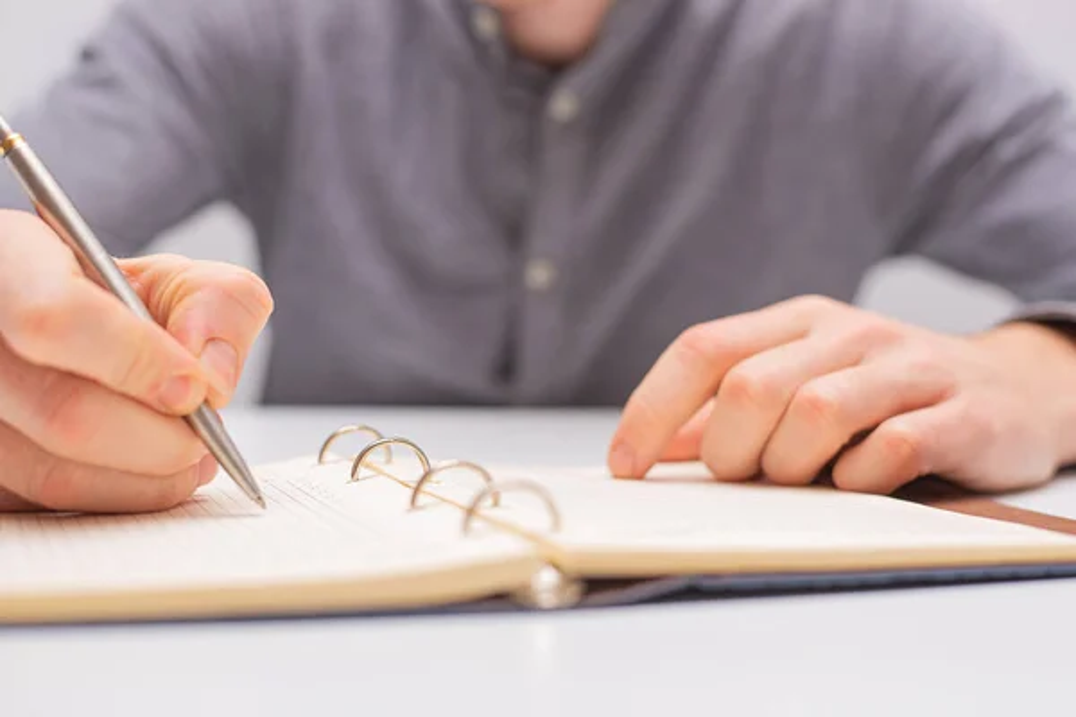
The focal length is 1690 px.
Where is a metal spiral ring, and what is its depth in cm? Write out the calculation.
Position in the image: (511, 488)
Edges: (470, 504), (553, 501)
Apparent size = √((553 - 470)² + (504 - 501)²) = 83 px
True size ≈ 2.3 cm
Depth = focal length · true size / apparent size = 1690 · 2.3 / 83 = 46.8 cm
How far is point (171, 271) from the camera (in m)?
0.585
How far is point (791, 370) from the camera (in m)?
0.653
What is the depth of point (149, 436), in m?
0.540
